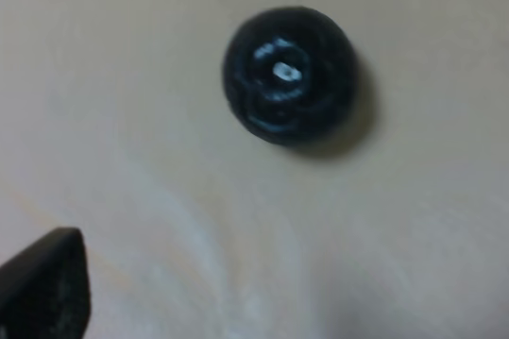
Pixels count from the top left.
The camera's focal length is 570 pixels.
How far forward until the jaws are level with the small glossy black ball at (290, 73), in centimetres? 11.4
